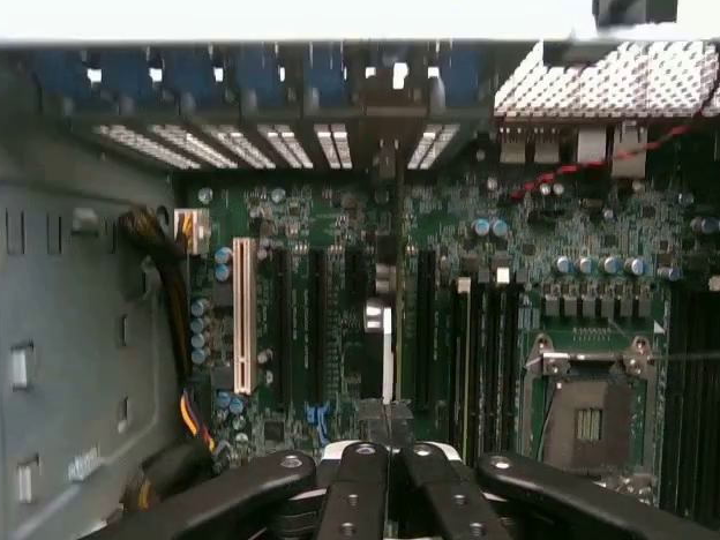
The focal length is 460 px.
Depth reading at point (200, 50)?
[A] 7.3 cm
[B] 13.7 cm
B

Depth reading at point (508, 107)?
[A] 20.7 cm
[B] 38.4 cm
A

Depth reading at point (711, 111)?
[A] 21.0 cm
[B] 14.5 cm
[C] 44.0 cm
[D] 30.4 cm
A

